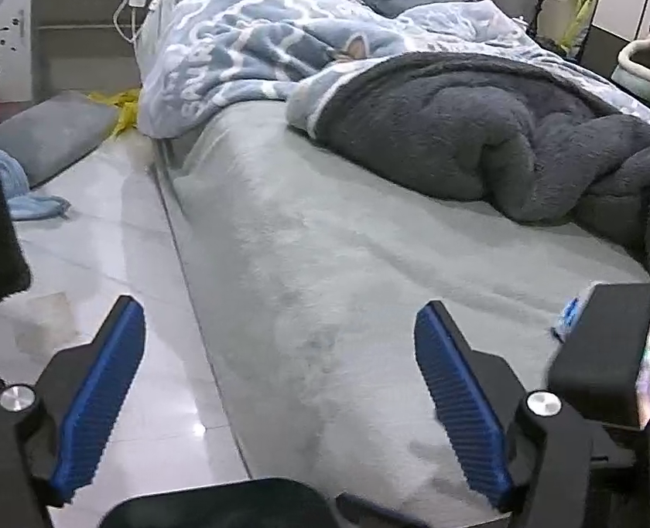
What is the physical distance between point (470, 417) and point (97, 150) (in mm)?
1479

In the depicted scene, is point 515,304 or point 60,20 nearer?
point 515,304

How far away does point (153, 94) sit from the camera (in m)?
0.910

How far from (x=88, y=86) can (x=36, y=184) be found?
2.228 feet

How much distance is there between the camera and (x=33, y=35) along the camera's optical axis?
48.16 inches

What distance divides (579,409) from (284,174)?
51.1 centimetres

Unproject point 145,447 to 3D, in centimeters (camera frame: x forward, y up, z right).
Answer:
(68.7, -30.6, -27.5)

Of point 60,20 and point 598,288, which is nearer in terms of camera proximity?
point 598,288

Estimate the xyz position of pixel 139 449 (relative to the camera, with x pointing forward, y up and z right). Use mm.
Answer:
(683, -309, -284)

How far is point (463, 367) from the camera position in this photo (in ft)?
0.316

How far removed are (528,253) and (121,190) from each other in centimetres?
105.3

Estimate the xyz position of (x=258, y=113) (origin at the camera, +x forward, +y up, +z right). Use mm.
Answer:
(709, 234, -102)

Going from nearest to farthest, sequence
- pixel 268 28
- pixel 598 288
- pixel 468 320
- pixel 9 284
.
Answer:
1. pixel 598 288
2. pixel 468 320
3. pixel 9 284
4. pixel 268 28

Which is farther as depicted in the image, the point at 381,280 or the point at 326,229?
the point at 326,229

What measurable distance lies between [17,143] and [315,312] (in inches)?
44.58

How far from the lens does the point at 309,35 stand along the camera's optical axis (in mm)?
745

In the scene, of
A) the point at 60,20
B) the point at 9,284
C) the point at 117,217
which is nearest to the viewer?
the point at 9,284

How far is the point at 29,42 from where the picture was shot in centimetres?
119.1

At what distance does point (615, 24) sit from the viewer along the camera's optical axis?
1.960m

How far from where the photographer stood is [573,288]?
1.580 feet

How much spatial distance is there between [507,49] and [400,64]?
4.061ft

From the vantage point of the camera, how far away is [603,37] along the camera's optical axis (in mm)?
2056

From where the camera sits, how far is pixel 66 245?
38.85 inches
